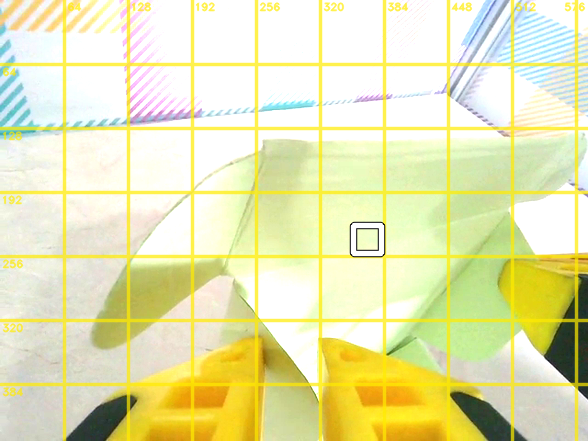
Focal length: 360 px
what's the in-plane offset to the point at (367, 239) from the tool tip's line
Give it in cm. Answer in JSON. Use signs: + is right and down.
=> {"right_cm": 2.4, "down_cm": -1.8}
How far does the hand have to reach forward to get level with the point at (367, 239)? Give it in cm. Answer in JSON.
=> {"answer_cm": 3.1}
